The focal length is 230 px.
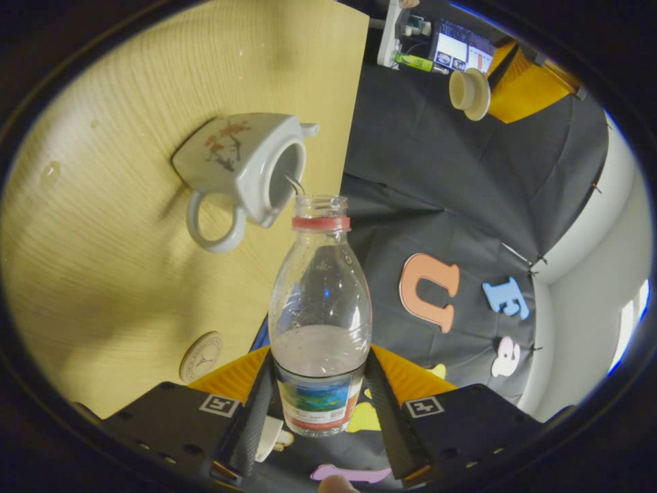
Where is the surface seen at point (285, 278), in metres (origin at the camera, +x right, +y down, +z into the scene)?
(-0.021, 0.017, 0.109)

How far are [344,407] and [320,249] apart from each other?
0.364 feet

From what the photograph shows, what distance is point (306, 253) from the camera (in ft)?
0.355

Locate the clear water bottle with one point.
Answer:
(321,301)

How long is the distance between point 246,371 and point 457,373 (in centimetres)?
86.9

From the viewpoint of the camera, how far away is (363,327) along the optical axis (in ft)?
0.352

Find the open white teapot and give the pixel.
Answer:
(240,161)

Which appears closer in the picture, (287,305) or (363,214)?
(287,305)

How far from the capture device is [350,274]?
108 mm

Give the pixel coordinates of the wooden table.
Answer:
(109, 261)

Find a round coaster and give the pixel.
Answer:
(200, 356)

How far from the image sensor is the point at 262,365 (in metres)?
0.103

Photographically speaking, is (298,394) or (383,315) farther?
(383,315)

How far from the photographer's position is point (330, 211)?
4.24 inches

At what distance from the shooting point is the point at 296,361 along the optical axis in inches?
3.95

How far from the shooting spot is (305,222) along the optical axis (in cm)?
10.7

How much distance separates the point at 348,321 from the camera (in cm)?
10.3

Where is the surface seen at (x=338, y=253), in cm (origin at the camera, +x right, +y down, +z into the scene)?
(0.5, 0.4, 10.9)

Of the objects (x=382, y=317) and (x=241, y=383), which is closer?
(x=241, y=383)

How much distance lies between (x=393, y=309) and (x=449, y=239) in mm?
418

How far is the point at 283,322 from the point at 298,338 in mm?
12

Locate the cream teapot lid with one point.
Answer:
[469, 92]
